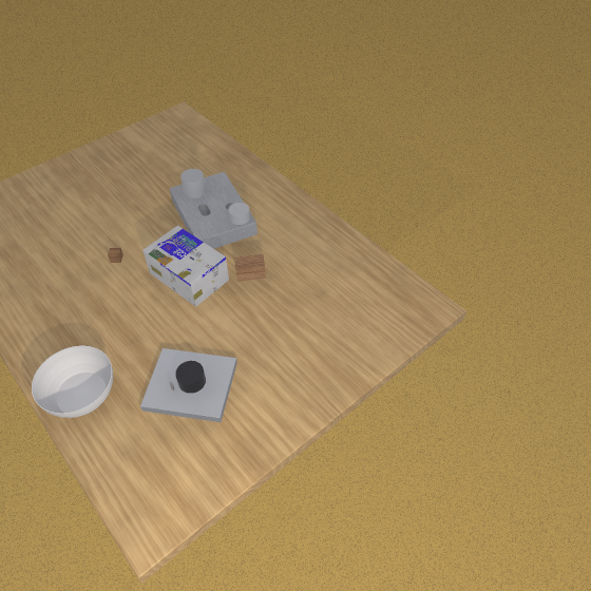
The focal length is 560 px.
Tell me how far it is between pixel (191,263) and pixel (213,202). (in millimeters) 222 mm
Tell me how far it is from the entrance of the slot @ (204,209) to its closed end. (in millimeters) 28 mm
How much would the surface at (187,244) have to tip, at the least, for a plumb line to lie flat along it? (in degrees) 90 deg
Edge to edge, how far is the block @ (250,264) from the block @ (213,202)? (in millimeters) 79 mm
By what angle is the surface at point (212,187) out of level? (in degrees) 0 deg
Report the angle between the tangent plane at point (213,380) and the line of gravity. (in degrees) 90 deg
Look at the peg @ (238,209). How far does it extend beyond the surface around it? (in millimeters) 25 mm
